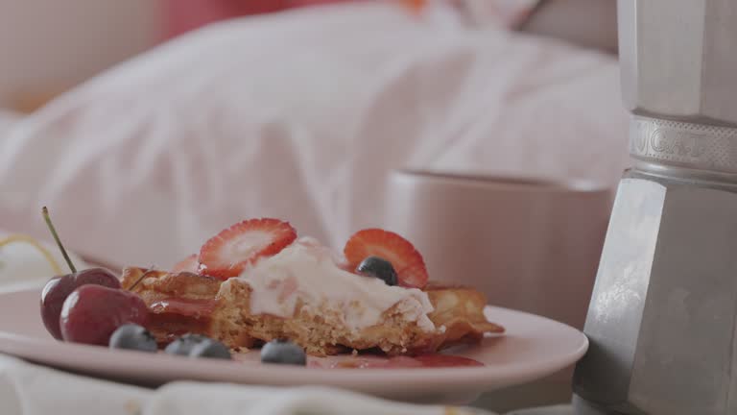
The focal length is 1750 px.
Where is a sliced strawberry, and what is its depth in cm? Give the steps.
Pixel: (244, 246)
Endpoints: (200, 265), (291, 226)
Span in the image = sqrt((291 - 200)^2 + (265 - 226)^2) = 99 px
Physical span ≈ 3.3 cm
Distance from the camera = focal length * physical span / span in the image = 1750 * 3.3 / 99 = 58.3 cm
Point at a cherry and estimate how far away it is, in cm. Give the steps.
Pixel: (67, 285)
Endpoints: (48, 211), (51, 334)
Span in the image = sqrt((51 - 48)^2 + (334 - 211)^2) = 123 px
Physical span ≈ 4.0 cm
Distance from the camera = focal length * physical span / span in the image = 1750 * 4.0 / 123 = 56.9 cm
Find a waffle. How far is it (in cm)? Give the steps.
Pixel: (307, 323)
Endpoints: (123, 285), (500, 331)
Span in the image = sqrt((500 - 123)^2 + (331 - 285)^2) = 380 px
Physical span ≈ 12.4 cm
Distance from the camera = focal length * physical span / span in the image = 1750 * 12.4 / 380 = 57.1 cm
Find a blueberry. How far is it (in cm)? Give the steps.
Pixel: (132, 338)
Endpoints: (111, 335), (155, 342)
Span in the image = sqrt((155 - 111)^2 + (342 - 335)^2) = 45 px
Physical span ≈ 1.3 cm
Distance from the camera = focal length * physical span / span in the image = 1750 * 1.3 / 45 = 50.6 cm
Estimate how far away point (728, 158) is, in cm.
54.2
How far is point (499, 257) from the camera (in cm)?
70.9
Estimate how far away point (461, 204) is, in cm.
71.9
